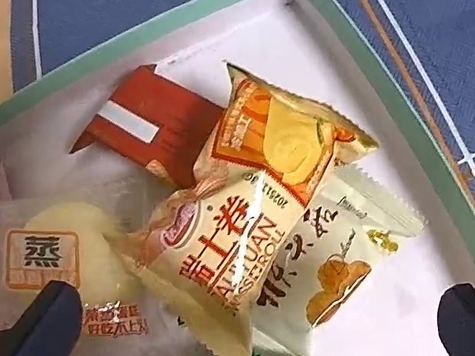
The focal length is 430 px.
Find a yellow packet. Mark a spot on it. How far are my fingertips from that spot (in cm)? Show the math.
Where the fingertips would meet: pixel (258, 275), depth ≈ 12.9 cm
Yellow packet: pixel (203, 254), depth ≈ 13.0 cm
Forward = object depth - fingertip depth = 13.0 - 12.9 = 0.1 cm
Right of the fingertips ≈ -1.7 cm
Down from the fingertips ≈ -0.6 cm
Straight-line distance = √(forward² + right² + down²) = √(0.1² + (-1.7)² + (-0.6)²) = 1.8 cm
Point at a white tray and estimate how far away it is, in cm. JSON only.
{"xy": [277, 24], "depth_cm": 22.5}
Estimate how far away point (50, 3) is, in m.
0.251
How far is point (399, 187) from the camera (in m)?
0.189
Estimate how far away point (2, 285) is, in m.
0.139
